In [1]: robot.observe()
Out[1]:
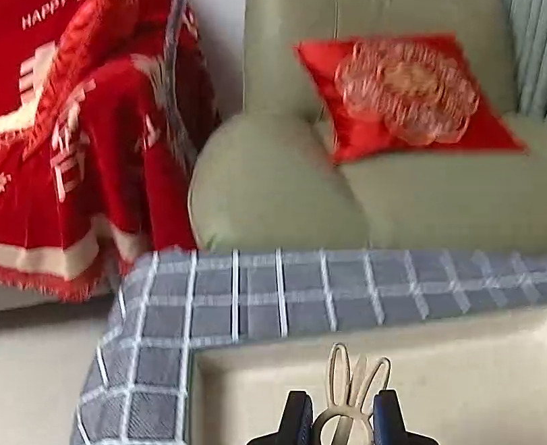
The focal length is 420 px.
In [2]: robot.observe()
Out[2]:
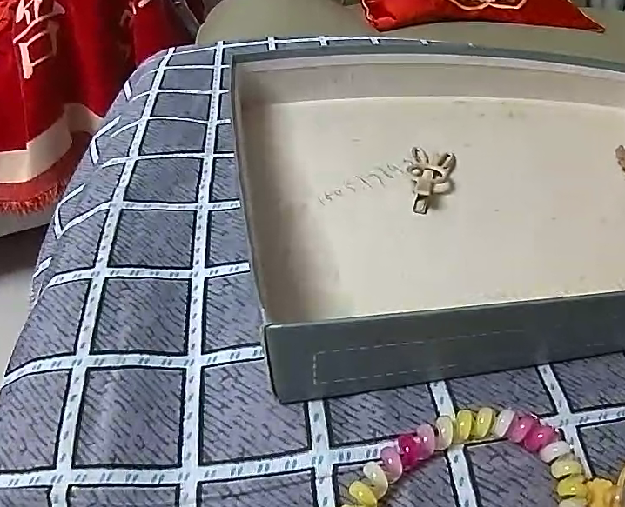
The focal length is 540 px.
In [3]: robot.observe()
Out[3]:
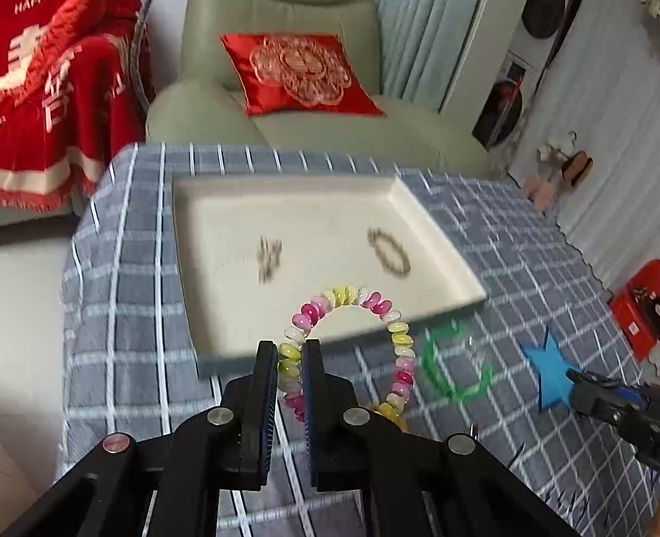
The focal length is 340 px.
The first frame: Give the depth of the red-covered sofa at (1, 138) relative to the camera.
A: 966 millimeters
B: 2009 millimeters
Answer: A
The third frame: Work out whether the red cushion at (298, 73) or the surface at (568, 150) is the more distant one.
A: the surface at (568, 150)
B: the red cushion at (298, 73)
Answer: A
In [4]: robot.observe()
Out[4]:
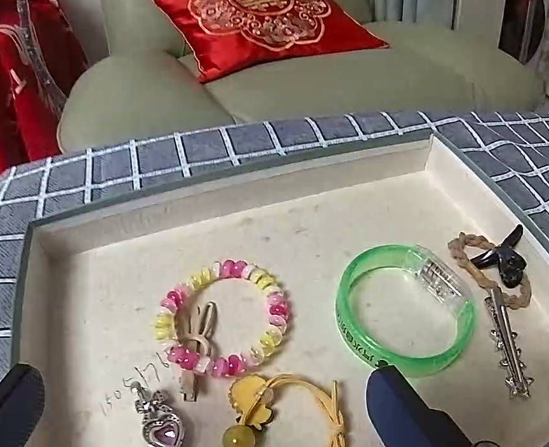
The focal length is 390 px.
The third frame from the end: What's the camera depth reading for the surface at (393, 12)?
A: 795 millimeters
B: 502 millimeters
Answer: A
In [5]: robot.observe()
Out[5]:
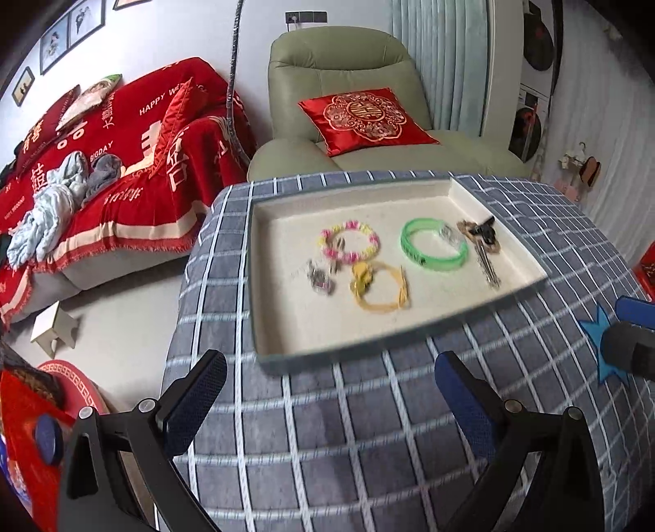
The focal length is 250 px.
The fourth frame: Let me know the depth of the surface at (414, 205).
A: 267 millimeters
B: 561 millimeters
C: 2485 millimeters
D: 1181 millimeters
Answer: A
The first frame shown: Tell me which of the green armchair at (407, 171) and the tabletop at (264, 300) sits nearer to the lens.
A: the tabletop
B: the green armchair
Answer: A
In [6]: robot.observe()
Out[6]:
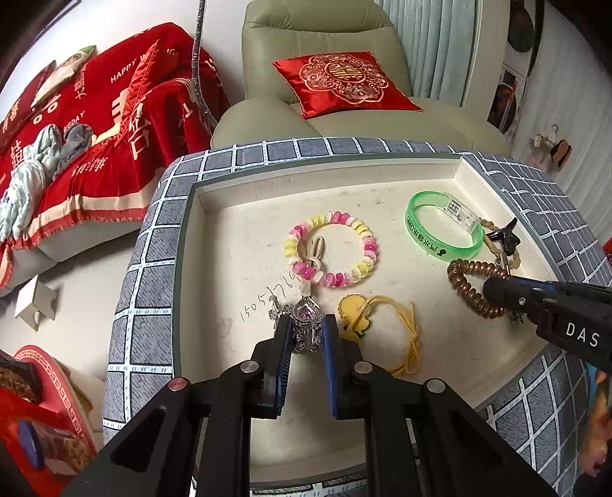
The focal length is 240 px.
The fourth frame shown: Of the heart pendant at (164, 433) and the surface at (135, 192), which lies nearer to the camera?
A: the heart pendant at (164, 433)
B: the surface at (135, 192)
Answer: A
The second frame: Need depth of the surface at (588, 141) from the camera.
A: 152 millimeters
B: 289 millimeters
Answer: B
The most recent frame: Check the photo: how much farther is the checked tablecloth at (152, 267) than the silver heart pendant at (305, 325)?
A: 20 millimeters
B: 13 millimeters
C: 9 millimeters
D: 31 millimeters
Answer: D
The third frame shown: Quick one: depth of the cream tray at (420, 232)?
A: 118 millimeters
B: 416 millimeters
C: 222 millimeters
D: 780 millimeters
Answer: B
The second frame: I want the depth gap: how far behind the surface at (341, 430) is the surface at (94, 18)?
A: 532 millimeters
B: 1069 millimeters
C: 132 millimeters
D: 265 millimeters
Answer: A
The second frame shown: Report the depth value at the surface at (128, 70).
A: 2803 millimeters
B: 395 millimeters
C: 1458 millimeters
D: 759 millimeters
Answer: D
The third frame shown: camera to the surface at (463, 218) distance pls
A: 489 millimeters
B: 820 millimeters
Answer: A
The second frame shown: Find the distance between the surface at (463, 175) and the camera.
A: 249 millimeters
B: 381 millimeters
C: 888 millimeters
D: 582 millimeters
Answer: A
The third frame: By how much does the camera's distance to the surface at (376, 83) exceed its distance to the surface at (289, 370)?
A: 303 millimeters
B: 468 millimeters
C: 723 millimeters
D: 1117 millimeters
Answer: D
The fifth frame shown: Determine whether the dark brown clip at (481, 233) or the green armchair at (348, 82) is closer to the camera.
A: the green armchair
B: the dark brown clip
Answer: B
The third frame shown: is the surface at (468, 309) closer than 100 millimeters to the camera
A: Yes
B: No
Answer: B
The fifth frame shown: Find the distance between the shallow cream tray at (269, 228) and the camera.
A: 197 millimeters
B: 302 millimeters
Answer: B
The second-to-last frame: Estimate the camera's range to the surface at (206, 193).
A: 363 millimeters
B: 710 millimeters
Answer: B
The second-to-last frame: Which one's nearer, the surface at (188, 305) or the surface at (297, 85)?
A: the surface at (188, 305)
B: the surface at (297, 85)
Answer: A
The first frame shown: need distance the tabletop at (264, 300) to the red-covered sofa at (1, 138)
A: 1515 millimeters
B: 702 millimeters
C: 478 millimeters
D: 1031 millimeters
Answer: D
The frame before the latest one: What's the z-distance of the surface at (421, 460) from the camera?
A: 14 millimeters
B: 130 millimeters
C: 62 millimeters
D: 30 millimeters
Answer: B
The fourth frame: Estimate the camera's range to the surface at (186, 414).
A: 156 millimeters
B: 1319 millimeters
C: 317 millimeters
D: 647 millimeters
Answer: A
